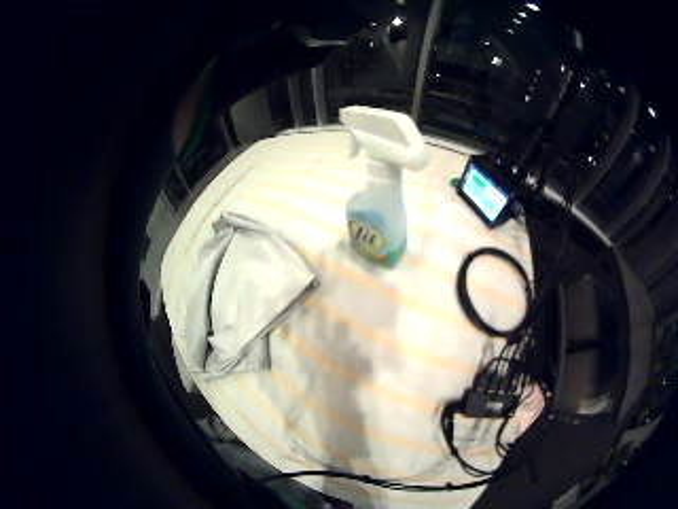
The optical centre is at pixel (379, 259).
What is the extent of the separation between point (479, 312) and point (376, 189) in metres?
0.222

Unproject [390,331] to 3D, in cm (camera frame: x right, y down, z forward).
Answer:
(1.6, 9.7, 20.6)

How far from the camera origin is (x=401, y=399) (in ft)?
0.534

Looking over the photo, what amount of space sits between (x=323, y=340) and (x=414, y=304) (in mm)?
138

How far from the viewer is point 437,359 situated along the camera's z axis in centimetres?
18.5

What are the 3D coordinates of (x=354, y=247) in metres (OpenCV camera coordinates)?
(-0.035, -0.019, 0.230)

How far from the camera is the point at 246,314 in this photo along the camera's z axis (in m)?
0.195

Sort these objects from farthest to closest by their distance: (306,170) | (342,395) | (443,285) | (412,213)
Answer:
1. (306,170)
2. (412,213)
3. (443,285)
4. (342,395)

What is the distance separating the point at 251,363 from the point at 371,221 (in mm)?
283

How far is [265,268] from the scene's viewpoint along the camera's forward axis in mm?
234

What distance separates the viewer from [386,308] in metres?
0.220

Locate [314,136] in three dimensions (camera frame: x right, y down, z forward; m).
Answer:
(-0.265, -0.508, 0.522)

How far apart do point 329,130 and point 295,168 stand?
331 mm

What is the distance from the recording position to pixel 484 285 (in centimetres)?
22.9

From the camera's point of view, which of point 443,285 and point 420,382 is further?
point 443,285

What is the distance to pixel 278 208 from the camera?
31.4 centimetres

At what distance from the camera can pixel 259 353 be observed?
7.13 inches

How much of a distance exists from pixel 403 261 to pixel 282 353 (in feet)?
0.764

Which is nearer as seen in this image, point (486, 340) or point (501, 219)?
point (486, 340)

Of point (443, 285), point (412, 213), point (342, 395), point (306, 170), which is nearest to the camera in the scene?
point (342, 395)

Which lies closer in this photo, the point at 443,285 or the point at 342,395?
the point at 342,395

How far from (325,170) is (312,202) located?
0.124 m

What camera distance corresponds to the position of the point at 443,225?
27.9 cm
